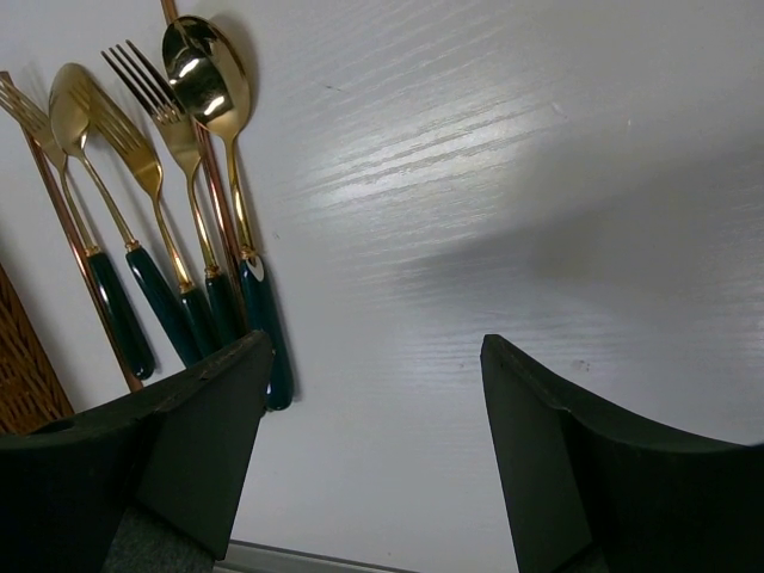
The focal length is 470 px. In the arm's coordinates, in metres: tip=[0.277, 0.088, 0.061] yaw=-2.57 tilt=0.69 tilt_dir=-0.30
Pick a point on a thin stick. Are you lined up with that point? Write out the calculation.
Thin stick: at (43, 167)
Spot straight below the gripper: (434, 293)
Gap right in the picture ≈ -0.251 m
Gap up in the picture ≈ 0.037 m
Picture right, in the arm's axes = (cos(yaw), sin(yaw)) = (cos(-2.57), sin(-2.57)) = (-0.841, -0.541)
Picture up, in the arm's axes = (-sin(yaw), cos(yaw)) = (0.541, -0.841)
Move = gap right · picture right + gap up · picture up = -0.251 · (-0.841, -0.541) + 0.037 · (0.541, -0.841) = (0.231, 0.105) m
Goal = tip + move = (0.277, 0.088) + (0.231, 0.105) = (0.508, 0.193) m
Length of the move = √(0.231² + 0.105²) = 0.254 m
Lined up (within 0.02 m)? 0.254 ≥ 0.02, so no
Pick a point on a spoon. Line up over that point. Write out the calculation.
Spoon: at (203, 65)
Spot straight below the gripper: (434, 293)
Gap right in the picture ≈ -0.093 m
Gap up in the picture ≈ 0.086 m
Picture right, in the arm's axes = (cos(yaw), sin(yaw)) = (cos(-2.57), sin(-2.57)) = (-0.841, -0.541)
Picture up, in the arm's axes = (-sin(yaw), cos(yaw)) = (0.541, -0.841)
Move = gap right · picture right + gap up · picture up = -0.093 · (-0.841, -0.541) + 0.086 · (0.541, -0.841) = (0.125, -0.022) m
Goal = tip + move = (0.277, 0.088) + (0.125, -0.022) = (0.402, 0.066) m
Length of the move = √(0.125² + (-0.022)²) = 0.127 m
Lined up already (within 0.02 m)? 0.127 ≥ 0.02, so no
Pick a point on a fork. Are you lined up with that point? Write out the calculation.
Fork: at (110, 119)
Spot straight below the gripper: (434, 293)
Gap right in the picture ≈ -0.175 m
Gap up in the picture ≈ 0.065 m
Picture right, in the arm's axes = (cos(yaw), sin(yaw)) = (cos(-2.57), sin(-2.57)) = (-0.841, -0.541)
Picture up, in the arm's axes = (-sin(yaw), cos(yaw)) = (0.541, -0.841)
Move = gap right · picture right + gap up · picture up = -0.175 · (-0.841, -0.541) + 0.065 · (0.541, -0.841) = (0.182, 0.040) m
Goal = tip + move = (0.277, 0.088) + (0.182, 0.040) = (0.459, 0.128) m
Length of the move = √(0.182² + 0.040²) = 0.186 m
Lined up (within 0.02 m)? 0.186 ≥ 0.02, so no
